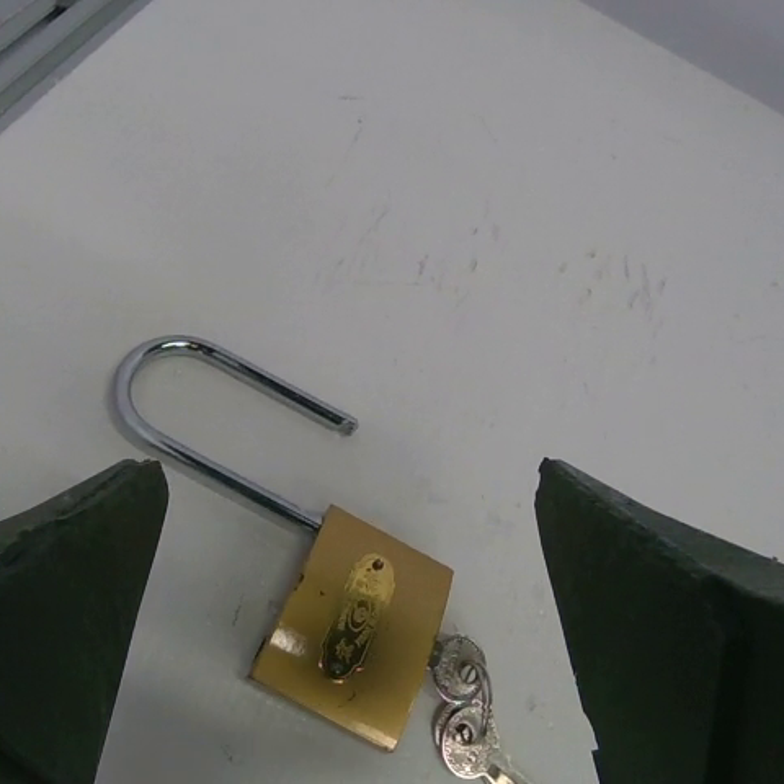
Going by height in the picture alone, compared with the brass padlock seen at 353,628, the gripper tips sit higher.
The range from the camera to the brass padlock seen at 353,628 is 18.0 cm.
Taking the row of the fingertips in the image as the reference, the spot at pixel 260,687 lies below it.
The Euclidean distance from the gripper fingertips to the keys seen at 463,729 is 9.6 cm.
